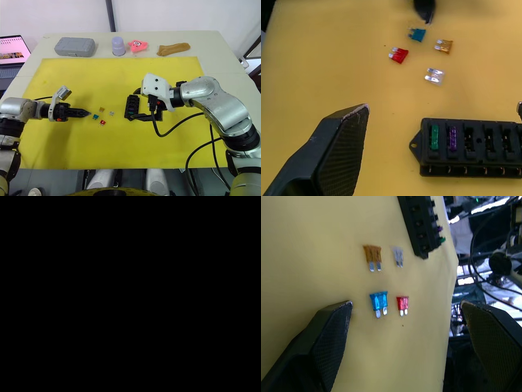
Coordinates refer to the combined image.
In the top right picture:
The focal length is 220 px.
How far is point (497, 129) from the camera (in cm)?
18.8
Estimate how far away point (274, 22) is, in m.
0.255
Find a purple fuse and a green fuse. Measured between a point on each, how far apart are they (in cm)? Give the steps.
Purple fuse: at (452, 137), depth ≈ 18.3 cm
Green fuse: at (434, 137), depth ≈ 18.2 cm
Gap across the image ≈ 1.5 cm
Depth gap = 18.3 - 18.2 = 0.1 cm
Distance = √(gap across the image² + depth gap²) = √(1.5² + 0.1²) = 1.5 cm
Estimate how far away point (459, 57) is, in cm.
25.8
